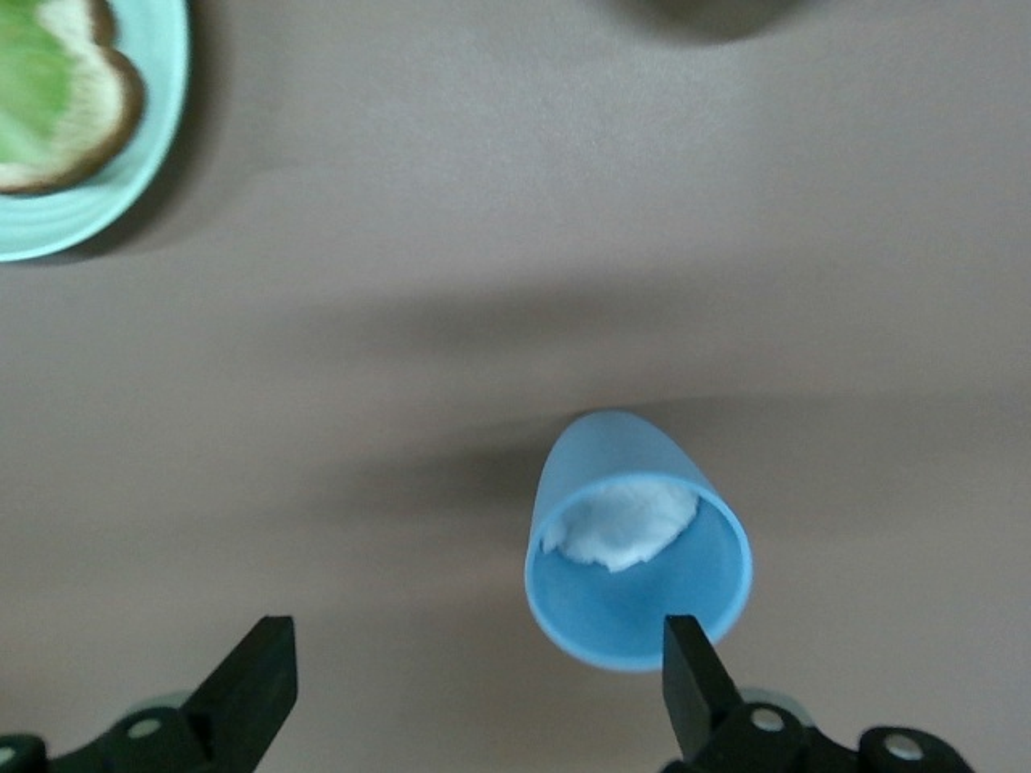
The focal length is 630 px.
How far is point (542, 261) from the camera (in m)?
0.29
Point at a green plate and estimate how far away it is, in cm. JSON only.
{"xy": [44, 224], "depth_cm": 27.4}
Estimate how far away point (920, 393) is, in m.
0.30
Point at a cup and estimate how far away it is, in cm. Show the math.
Position in the image: (609, 459)
Edge pixels: (536, 619), (707, 482)
Apparent size = √((707 - 536)² + (619 - 482)²) = 219 px
True size ≈ 8.1 cm
Distance from the camera = focal length · true size / apparent size = 630 · 8.1 / 219 = 23.3 cm
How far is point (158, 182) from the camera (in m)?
0.28
